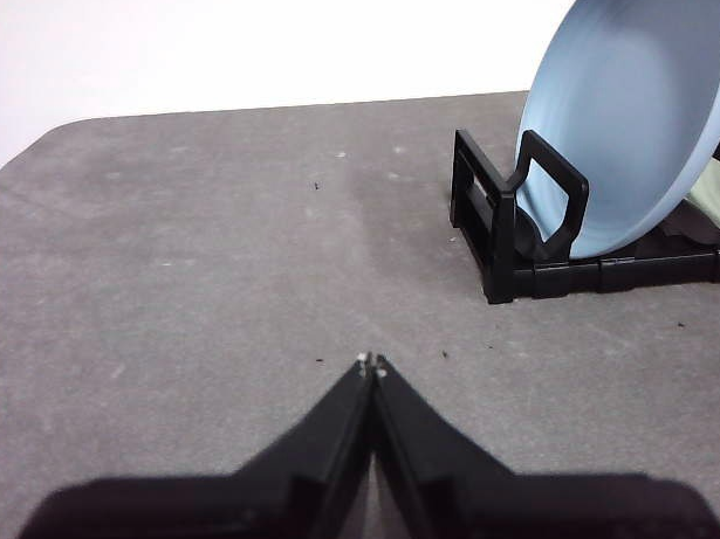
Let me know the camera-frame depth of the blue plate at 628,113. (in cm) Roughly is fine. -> Looks like 35cm.
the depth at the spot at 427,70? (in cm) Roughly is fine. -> The camera is 74cm from the spot at 427,70.
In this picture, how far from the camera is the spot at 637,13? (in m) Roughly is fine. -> I'd estimate 0.35m.
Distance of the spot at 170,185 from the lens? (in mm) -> It's about 532mm away.
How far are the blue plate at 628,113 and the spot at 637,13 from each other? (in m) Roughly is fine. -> Around 0.07m, point to point.
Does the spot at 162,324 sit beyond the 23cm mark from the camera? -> Yes.
